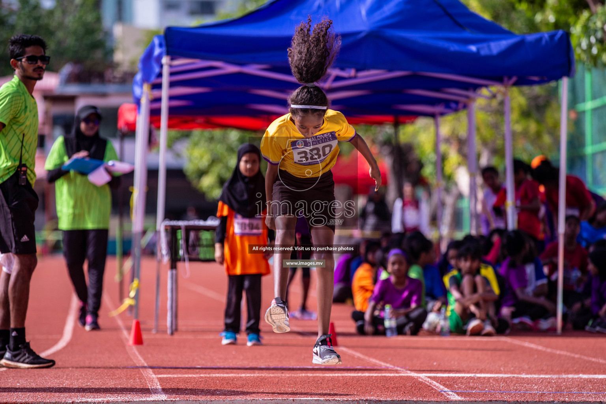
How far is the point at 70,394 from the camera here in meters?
8.61

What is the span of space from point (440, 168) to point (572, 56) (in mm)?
7662

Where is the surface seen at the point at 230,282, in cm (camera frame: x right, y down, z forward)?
(-74, 83, 1450)

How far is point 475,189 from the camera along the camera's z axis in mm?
21187

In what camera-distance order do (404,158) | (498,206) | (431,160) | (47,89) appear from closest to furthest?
(498,206) < (431,160) < (404,158) < (47,89)

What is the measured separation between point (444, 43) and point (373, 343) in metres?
3.25

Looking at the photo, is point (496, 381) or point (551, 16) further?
point (551, 16)

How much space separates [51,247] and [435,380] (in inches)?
1976

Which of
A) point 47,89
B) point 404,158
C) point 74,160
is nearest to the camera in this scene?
point 74,160

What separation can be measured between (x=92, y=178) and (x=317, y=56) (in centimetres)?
699

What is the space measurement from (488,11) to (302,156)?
28654mm

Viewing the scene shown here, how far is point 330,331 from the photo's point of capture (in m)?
13.2

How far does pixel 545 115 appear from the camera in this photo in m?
38.8

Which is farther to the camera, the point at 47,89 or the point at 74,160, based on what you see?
the point at 47,89

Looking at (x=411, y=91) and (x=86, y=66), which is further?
(x=86, y=66)

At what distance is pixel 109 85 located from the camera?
224 feet

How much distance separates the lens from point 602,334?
52.9ft

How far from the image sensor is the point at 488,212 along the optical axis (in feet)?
64.5

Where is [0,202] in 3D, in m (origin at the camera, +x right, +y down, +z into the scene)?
(-2.25, 0.00, 10.50)

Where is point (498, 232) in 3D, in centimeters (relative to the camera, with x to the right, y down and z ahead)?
(245, 38, 1769)

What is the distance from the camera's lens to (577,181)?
744 inches

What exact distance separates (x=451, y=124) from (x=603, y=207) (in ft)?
61.5

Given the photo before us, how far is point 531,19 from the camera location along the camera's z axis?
35437mm
